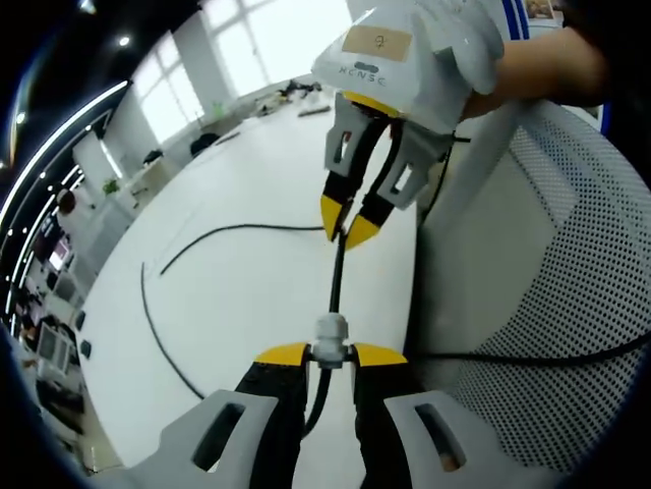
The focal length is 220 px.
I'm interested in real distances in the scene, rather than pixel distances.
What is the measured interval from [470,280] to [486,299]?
3.2 centimetres

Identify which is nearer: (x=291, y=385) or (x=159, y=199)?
(x=291, y=385)

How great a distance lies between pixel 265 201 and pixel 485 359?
45.5 centimetres

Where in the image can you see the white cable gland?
(330, 339)

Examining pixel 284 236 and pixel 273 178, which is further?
pixel 273 178

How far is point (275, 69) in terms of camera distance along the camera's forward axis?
1684 millimetres

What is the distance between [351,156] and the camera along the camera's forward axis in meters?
0.148

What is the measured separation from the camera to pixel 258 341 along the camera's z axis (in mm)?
240

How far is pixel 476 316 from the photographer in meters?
0.139

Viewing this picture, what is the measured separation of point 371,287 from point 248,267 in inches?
7.71

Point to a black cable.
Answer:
(337, 276)

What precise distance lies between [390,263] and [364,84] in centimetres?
23.5

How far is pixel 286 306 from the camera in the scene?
0.267 meters

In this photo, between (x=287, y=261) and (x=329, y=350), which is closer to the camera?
(x=329, y=350)

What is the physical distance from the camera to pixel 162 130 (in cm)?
238.6

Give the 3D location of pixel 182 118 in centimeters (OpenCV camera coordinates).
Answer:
(-217.4, -189.0, 222.6)

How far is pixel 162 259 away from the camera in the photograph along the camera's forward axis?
1.382 feet

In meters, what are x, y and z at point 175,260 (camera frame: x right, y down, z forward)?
(-0.351, 0.032, 0.401)

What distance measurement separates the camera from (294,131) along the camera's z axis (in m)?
0.747
